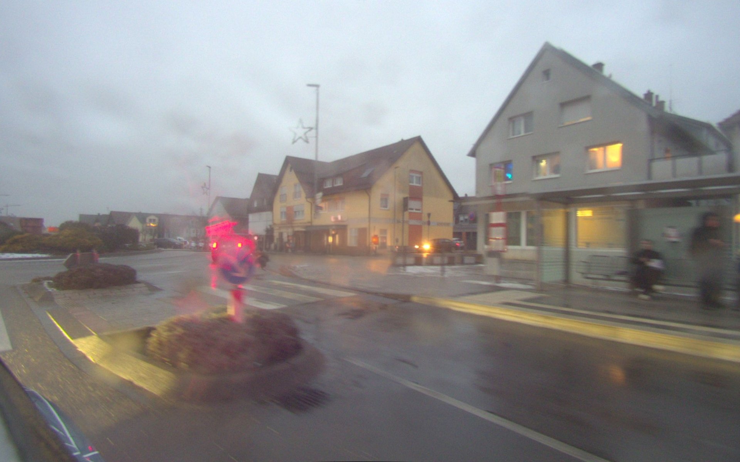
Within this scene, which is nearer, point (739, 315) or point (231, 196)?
point (739, 315)

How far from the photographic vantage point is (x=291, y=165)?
5023 cm

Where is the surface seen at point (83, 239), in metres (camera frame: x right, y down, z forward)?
(-13.90, 0.46, 19.05)

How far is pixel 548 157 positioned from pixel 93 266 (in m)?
22.6

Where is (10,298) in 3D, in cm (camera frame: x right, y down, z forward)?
(-760, 144, 827)

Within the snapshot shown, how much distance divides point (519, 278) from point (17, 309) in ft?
37.3

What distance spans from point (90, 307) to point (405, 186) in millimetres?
34882

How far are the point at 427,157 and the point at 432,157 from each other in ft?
2.00

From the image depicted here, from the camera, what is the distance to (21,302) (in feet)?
25.5

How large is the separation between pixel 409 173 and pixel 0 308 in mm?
36459

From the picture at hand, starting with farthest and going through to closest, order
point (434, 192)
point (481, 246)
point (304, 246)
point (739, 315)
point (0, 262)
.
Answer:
1. point (434, 192)
2. point (304, 246)
3. point (481, 246)
4. point (0, 262)
5. point (739, 315)

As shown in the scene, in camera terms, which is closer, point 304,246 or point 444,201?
point 304,246

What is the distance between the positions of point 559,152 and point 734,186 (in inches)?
611

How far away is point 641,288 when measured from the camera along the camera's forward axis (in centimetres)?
835

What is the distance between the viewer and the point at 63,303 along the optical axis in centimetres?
792

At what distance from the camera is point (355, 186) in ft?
127

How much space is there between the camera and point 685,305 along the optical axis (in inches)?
273

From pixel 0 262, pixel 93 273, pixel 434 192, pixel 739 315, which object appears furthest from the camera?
pixel 434 192

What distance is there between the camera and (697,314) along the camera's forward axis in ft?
22.1

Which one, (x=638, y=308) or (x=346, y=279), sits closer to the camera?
(x=638, y=308)

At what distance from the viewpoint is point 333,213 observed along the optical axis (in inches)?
1689

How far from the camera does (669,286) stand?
7622 mm

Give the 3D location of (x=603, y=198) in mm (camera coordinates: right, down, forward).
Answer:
(5833, -744, 9365)
